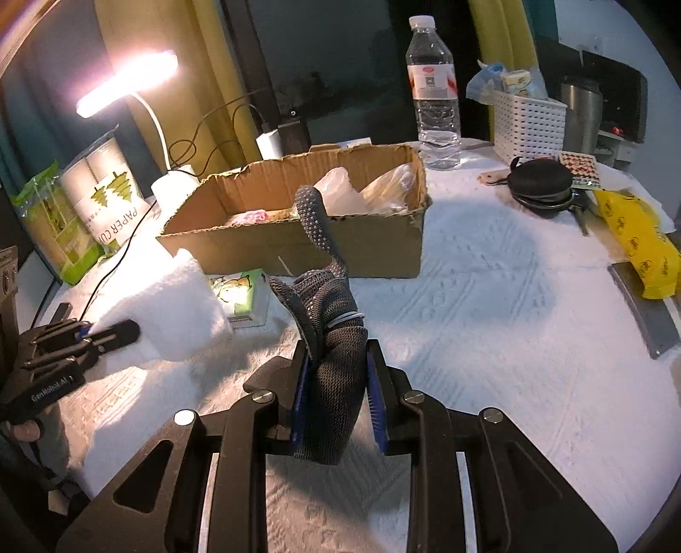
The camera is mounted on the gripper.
what is distance of the spot at pixel [351, 325] to the camera
Use mm. Just the number.
Answer:
118
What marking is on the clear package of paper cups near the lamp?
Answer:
It has green tree-like shapes printed above dark lettering.
How far is the dark grey knitted glove at [330, 323] from me, looking through this camera in mm? Just the number.
Answer:
118
Where along the depth axis is the small green packet at [241, 295], counting from the camera in mm? Just the number.
Answer:
191
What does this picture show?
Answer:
A black gripper holds a dark grey knitted item over a table with a white cover, where a cardboard box, a lit lamp, a water bottle and other household items sit.
I need the actual distance from the spot at pixel [351, 325] to the small green packet at [241, 295], not the on-screen one. Use mm. Just the number.
Answer:
109
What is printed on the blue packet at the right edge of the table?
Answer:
The packet there is yellow, with dark markings.
